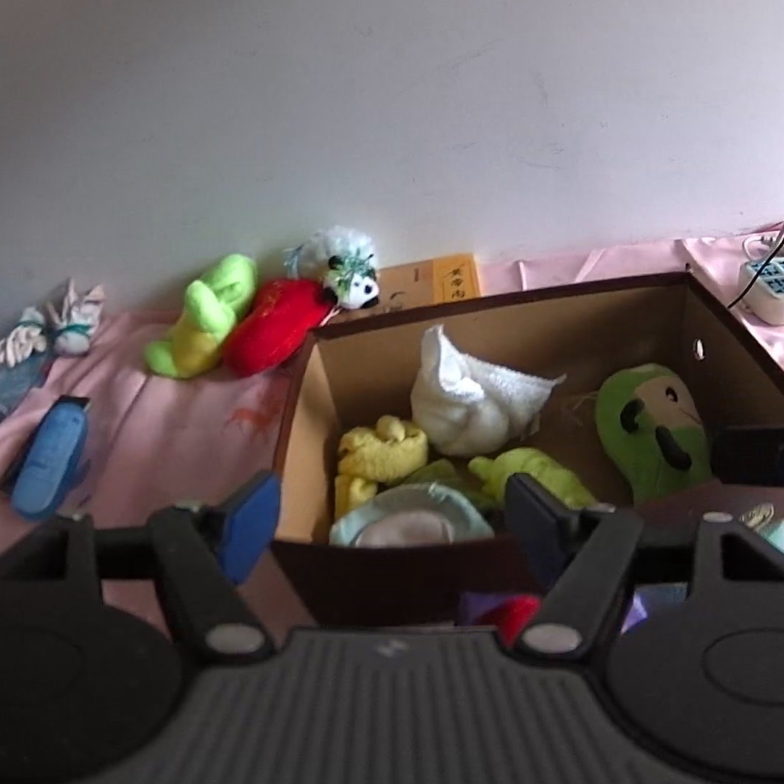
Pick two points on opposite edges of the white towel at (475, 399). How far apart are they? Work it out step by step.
Actual span ~ 7.9 cm
Opposite edges: (453, 457), (491, 362)
Span in pixels = sqrt((491 - 453)**2 + (457 - 362)**2) = 102 px
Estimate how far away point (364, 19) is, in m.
0.54
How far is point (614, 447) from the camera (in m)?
0.35
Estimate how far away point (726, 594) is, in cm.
6.1
